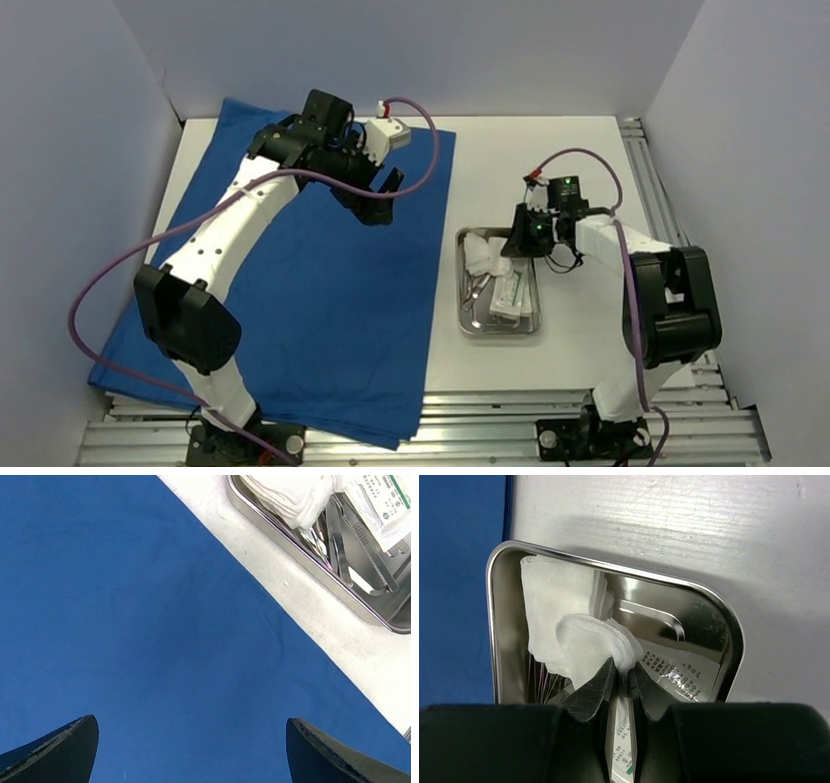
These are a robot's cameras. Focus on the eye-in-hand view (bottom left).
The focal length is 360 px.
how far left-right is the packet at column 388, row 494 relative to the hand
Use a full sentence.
The horizontal offset in the image from the tool tip to the packet at column 388, row 494 is 17.8cm to the right.
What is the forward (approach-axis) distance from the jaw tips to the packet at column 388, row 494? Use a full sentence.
Counting only the direction the gripper points, the packet at column 388, row 494 is ahead of the jaw tips by 27.9cm.
